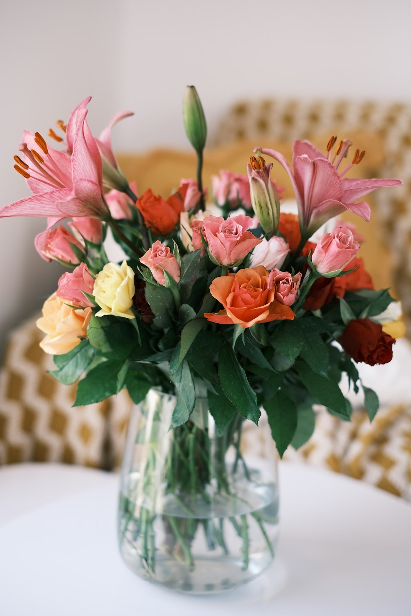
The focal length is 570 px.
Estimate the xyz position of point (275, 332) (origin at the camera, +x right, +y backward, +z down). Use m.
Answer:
(0.07, -0.55, 0.02)

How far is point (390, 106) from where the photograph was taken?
208 cm

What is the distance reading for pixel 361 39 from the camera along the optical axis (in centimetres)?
216

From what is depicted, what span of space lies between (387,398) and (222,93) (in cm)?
150

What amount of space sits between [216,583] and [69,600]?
0.57ft

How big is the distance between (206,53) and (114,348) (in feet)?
6.63

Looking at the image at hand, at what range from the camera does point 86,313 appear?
0.56 m

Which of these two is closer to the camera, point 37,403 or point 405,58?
point 37,403

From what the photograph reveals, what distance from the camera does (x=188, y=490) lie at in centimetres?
67

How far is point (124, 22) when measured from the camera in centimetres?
227

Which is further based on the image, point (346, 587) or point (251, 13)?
point (251, 13)

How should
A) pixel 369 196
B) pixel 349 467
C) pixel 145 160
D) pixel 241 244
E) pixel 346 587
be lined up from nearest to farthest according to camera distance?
pixel 241 244 → pixel 346 587 → pixel 349 467 → pixel 145 160 → pixel 369 196

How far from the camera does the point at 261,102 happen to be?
7.29ft

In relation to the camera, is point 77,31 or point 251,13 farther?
point 251,13

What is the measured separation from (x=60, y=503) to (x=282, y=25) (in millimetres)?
1991

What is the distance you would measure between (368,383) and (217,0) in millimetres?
1713

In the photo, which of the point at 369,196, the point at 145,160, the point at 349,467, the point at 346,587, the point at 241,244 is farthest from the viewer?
the point at 369,196

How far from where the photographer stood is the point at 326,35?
2186mm

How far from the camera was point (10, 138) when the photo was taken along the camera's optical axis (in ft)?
4.60

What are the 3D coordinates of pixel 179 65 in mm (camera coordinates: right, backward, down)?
(-104, -2303, -982)

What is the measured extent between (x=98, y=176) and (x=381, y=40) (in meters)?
1.96

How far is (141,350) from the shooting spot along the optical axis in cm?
58

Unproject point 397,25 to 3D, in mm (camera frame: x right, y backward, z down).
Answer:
(707, -2098, -1040)
